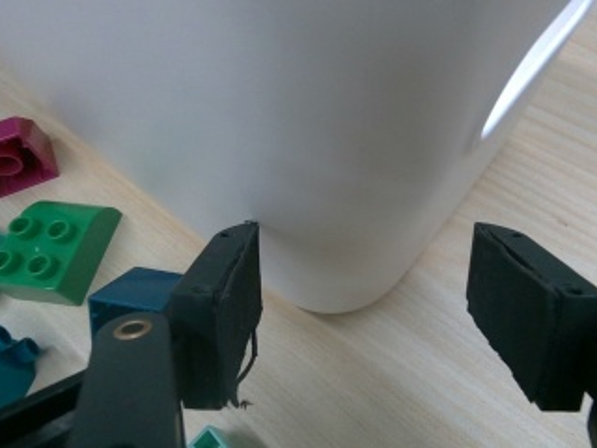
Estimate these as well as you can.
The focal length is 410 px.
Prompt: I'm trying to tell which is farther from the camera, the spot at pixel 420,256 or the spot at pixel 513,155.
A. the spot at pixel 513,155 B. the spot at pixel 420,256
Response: A

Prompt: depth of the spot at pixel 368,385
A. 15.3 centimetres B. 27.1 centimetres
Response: A

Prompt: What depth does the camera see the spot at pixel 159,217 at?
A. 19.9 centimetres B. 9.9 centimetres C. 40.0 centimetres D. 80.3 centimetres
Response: A

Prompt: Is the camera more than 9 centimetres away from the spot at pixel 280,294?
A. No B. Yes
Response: B

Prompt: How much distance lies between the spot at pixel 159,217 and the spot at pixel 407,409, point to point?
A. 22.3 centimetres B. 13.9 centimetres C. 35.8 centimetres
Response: B

